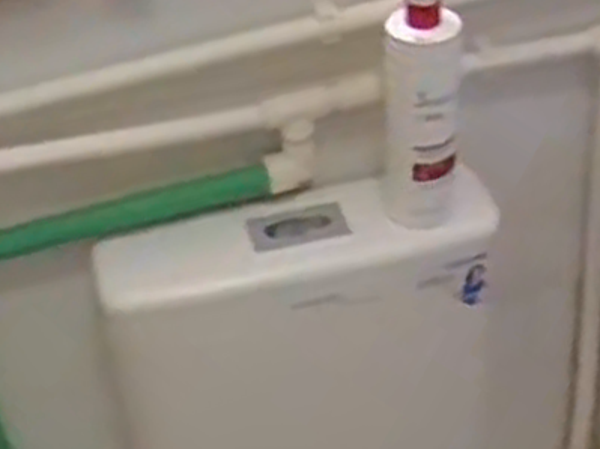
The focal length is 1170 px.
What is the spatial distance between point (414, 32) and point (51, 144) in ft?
0.99

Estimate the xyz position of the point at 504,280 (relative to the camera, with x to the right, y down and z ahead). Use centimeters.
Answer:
(21.6, 5.9, 123.8)

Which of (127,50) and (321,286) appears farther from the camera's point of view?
(321,286)

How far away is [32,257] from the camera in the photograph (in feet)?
3.26

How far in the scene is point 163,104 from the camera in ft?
3.11

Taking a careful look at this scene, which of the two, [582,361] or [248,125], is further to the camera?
[582,361]

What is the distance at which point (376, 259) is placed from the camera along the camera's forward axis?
38.76 inches

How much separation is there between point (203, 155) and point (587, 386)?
1.918 ft

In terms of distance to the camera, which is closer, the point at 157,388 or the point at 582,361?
the point at 157,388

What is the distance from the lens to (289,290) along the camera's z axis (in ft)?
3.28

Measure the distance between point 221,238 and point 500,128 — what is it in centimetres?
27.7

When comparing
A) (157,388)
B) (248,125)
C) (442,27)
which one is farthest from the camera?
(157,388)

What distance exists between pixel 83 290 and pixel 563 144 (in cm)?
45.9

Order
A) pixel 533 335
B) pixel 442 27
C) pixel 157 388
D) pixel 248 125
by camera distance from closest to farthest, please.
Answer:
pixel 442 27, pixel 248 125, pixel 157 388, pixel 533 335

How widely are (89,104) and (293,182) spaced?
0.19 m

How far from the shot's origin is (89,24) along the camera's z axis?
87.8 centimetres

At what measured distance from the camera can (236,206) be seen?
1009 mm

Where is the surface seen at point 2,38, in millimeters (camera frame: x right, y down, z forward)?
(-219, -137, 871)

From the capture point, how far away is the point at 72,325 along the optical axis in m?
1.06

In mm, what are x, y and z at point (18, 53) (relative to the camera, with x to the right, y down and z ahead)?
(-210, -128, 885)

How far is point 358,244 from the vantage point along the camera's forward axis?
996 mm

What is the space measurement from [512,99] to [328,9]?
0.20 meters

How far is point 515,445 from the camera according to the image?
1.44 m
